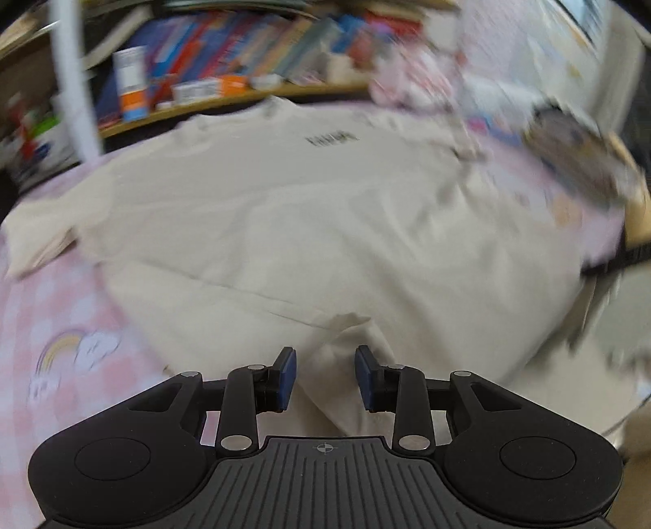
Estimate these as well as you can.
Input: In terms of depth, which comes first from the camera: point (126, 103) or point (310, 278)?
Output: Point (310, 278) is closer.
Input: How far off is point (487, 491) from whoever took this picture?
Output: Approximately 1.6 inches.
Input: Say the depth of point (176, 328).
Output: It's roughly 7.4 inches from the lens.
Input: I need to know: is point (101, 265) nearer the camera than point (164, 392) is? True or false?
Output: False
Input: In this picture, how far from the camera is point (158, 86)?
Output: Roughly 17.2 inches.
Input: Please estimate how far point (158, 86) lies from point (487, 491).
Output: About 26.7 inches.
